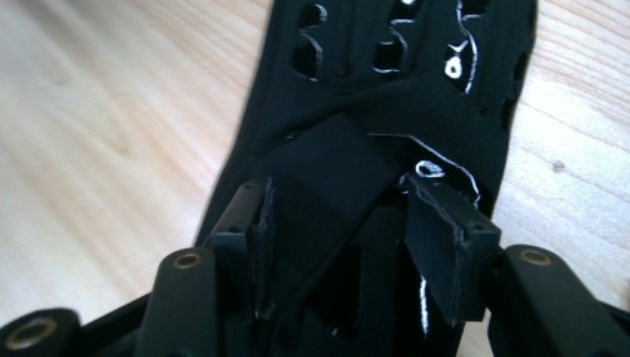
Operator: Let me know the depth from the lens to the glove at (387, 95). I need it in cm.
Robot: The depth is 10.6 centimeters.
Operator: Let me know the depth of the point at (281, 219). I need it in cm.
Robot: The depth is 9.8 centimeters.
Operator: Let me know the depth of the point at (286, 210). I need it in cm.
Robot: The depth is 9.9 centimeters.
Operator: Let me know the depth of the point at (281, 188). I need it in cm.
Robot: The depth is 10.1 centimeters.
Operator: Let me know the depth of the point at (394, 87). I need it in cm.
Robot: The depth is 10.6 centimeters.
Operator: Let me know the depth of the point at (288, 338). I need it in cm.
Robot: The depth is 9.1 centimeters.
